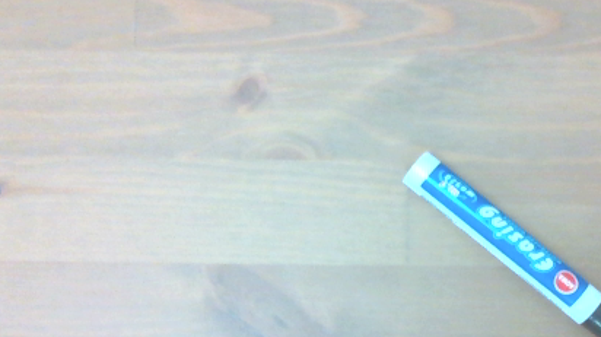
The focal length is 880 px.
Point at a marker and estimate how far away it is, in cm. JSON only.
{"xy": [432, 180], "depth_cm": 35.9}
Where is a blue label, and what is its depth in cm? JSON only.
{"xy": [498, 229], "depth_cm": 35.8}
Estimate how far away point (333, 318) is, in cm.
37.4
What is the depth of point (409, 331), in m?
0.37
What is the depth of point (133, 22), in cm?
38.3
